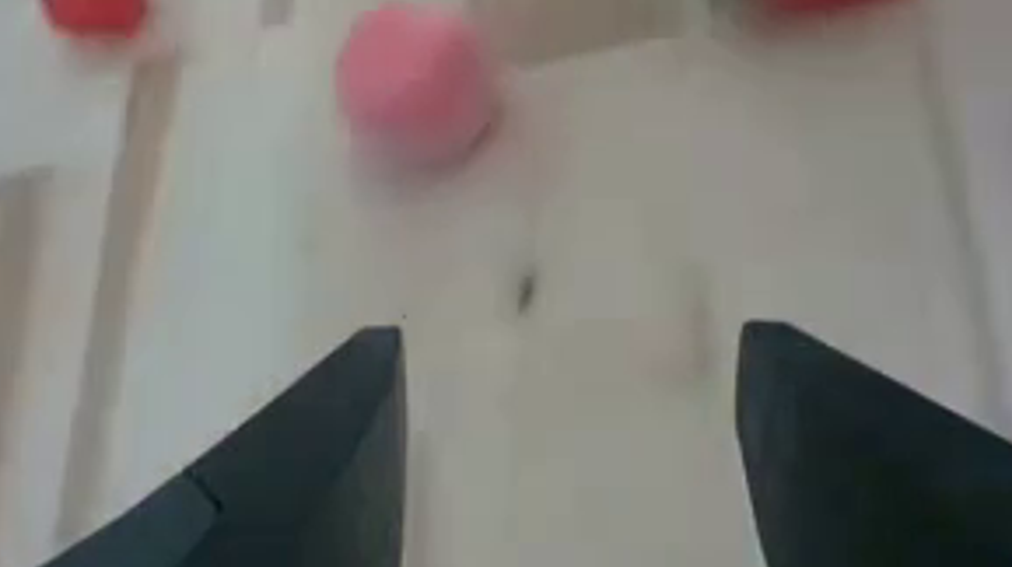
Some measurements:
Determine whether the small pink fruit located at column 418, row 96 is narrower than 0.7 inches. Answer yes or no. Answer: no
what is distance of the small pink fruit located at column 418, row 96 to the camera
Use inches. No need to be exact. Just the number. Answer: 8
